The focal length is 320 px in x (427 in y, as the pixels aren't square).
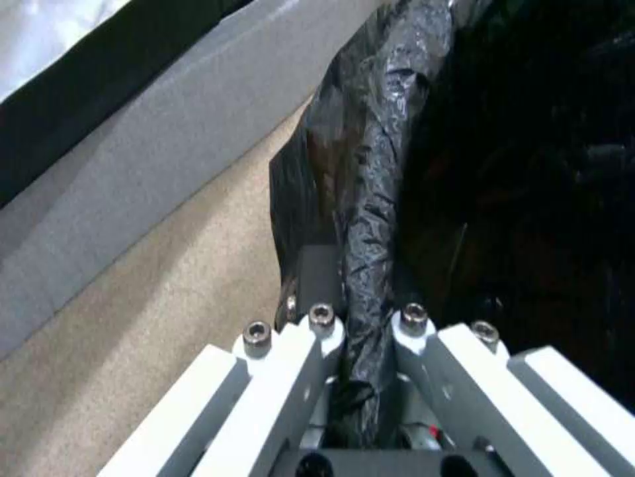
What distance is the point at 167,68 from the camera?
446 mm

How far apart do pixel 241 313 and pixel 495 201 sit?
1.238 ft

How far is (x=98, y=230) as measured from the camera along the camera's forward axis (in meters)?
0.47

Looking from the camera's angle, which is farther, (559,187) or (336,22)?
(336,22)

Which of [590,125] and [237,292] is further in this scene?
[237,292]

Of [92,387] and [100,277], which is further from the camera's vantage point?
[100,277]

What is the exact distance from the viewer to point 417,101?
12.2cm

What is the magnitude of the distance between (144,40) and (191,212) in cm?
23.3

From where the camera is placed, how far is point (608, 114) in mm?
160

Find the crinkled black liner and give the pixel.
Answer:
(370, 219)

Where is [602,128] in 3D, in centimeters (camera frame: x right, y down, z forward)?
(14.5, -4.2, 16.3)

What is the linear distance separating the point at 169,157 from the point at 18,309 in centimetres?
24.7

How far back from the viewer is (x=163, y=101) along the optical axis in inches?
17.83

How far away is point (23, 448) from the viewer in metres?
0.40

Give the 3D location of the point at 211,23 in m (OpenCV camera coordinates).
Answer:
(-0.159, -0.241, 0.482)

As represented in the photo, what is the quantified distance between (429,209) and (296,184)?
9.1cm

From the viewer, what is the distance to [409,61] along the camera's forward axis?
0.400ft

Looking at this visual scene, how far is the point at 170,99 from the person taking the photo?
1.513ft
